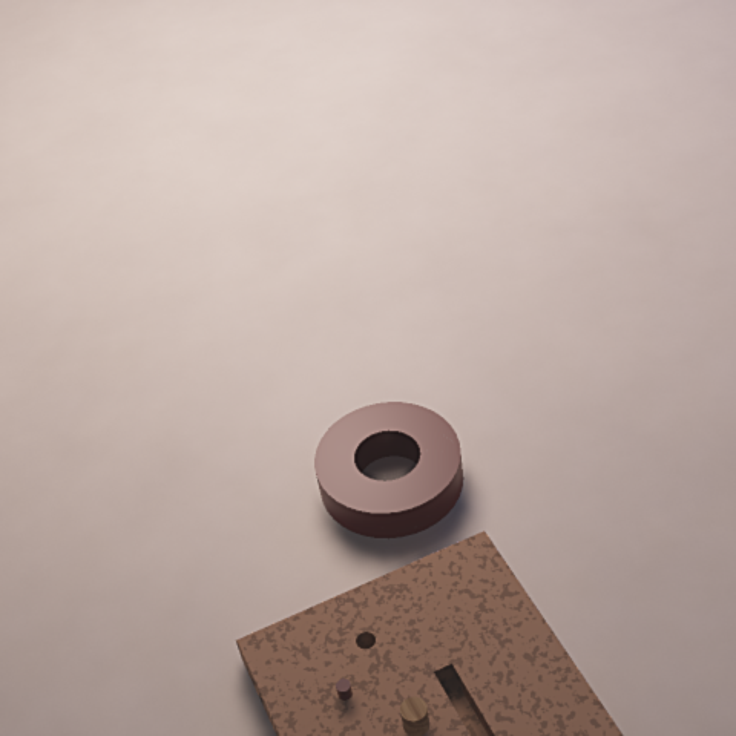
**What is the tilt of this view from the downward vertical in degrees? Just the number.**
45

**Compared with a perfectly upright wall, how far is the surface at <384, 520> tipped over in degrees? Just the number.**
1

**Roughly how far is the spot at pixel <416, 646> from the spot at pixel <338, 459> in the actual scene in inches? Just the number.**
4

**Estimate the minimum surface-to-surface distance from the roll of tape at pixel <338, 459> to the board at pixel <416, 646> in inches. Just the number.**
1

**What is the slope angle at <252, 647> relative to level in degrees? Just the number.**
1

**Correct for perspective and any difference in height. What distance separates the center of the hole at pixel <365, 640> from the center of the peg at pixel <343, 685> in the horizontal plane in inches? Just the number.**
1

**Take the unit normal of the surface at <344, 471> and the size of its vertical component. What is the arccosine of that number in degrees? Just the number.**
0

